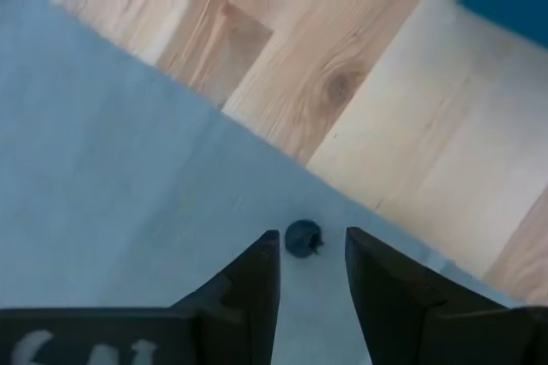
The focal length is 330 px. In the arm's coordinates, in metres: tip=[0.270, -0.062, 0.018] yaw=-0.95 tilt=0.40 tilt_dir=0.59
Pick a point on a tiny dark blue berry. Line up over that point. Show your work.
Tiny dark blue berry: pixel (304, 240)
Where the gripper would land: (304, 235)
Error right in the picture ≈ 0.001 m
Error up in the picture ≈ -0.002 m
Picture right, in the arm's axes = (cos(yaw), sin(yaw)) = (cos(-0.95), sin(-0.95)) = (0.582, -0.813)
Picture up, in the arm's axes = (-sin(yaw), cos(yaw)) = (0.813, 0.582)
Move = error right × picture right + error up × picture up = 0.001 × (0.582, -0.813) + (-0.002) × (0.813, 0.582) = (-0.001, -0.002) m
Target = tip + move = (0.270, -0.062) + (-0.001, -0.002) = (0.269, -0.064) m
Distance to move = √((-0.001)² + (-0.002)²) = 0.002 m
Lined up before moving (within 0.02 m)? 0.002 < 0.02, so yes
